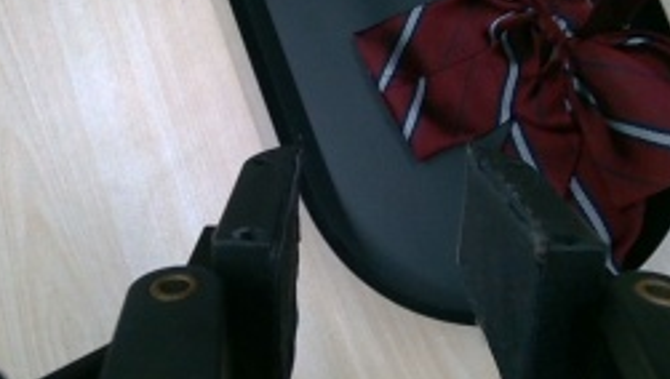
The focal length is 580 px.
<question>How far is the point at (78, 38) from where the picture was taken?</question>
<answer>0.273 metres</answer>
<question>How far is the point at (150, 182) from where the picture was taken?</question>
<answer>0.265 metres</answer>
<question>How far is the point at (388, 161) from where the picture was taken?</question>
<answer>0.252 metres</answer>
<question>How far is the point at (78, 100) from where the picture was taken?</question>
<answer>0.271 metres</answer>
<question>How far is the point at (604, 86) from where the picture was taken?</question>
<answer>0.193 metres</answer>
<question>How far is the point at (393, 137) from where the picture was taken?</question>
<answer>0.252 metres</answer>
